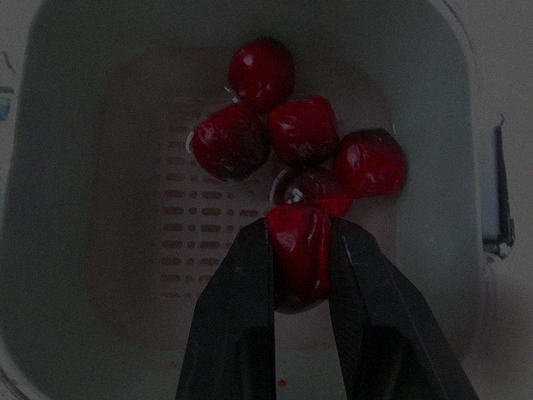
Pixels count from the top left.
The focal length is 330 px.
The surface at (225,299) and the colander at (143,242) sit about 89 mm from each other.
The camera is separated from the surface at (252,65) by 128 mm.
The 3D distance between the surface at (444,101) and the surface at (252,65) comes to 71 mm.
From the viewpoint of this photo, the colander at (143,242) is 140 mm away.
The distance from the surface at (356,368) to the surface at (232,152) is 89 mm.
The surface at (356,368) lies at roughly 62 mm from the camera.
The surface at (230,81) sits 137 mm from the camera.
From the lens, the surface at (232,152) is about 128 mm away.
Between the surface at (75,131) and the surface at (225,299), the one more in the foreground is the surface at (225,299).
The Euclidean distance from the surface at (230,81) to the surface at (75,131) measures 63 mm.
